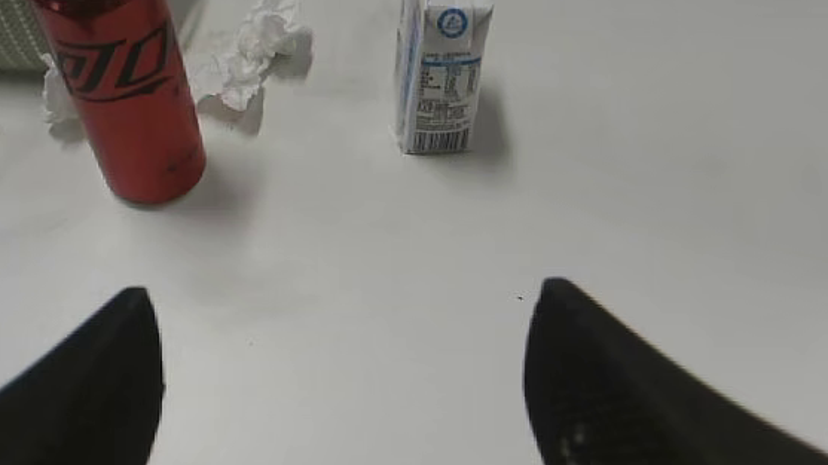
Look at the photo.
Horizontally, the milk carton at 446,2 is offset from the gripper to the right.
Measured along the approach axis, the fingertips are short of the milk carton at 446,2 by 25 cm.
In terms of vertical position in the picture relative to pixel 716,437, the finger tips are further up.
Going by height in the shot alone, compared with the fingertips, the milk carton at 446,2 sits higher.
